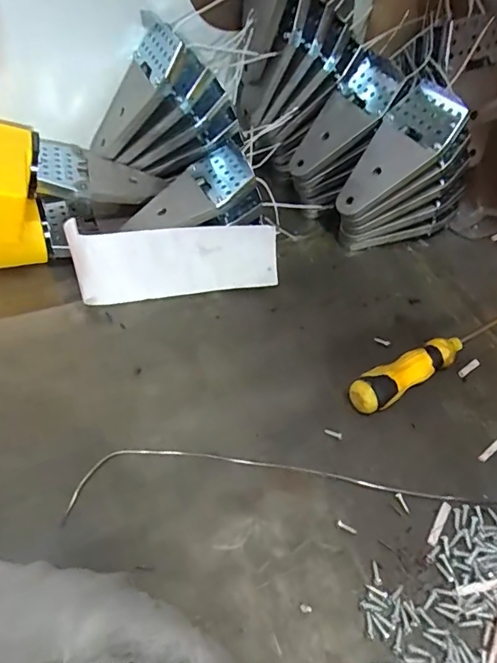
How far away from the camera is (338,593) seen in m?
0.294

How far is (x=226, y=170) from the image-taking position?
450 millimetres

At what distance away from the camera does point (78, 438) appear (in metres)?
0.346

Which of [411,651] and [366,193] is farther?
[366,193]

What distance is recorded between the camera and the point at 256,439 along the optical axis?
359mm

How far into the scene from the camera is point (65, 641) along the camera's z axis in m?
0.203

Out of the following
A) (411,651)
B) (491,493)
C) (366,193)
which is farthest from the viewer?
(366,193)

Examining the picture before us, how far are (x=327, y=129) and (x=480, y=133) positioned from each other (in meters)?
0.155

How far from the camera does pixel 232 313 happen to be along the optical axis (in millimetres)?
443

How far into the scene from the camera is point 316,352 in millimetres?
417

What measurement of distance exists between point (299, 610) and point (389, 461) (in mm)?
121

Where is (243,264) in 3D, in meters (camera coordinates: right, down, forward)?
(-0.005, -0.063, 0.448)

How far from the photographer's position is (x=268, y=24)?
1.492 feet

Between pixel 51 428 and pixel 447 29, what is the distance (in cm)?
48.8

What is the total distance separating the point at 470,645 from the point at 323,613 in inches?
3.37

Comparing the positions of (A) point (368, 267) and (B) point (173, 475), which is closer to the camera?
(B) point (173, 475)

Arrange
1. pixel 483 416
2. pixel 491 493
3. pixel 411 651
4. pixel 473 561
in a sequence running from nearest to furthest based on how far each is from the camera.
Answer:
pixel 411 651 → pixel 473 561 → pixel 491 493 → pixel 483 416

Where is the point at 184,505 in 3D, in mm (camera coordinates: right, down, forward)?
(-42, 116, 323)

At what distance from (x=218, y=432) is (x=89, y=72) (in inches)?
15.13

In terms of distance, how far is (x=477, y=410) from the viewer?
0.383m

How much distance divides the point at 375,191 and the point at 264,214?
0.109 metres

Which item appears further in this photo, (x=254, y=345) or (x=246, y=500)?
(x=254, y=345)

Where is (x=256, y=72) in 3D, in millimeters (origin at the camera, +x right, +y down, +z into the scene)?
(9, -270, 499)
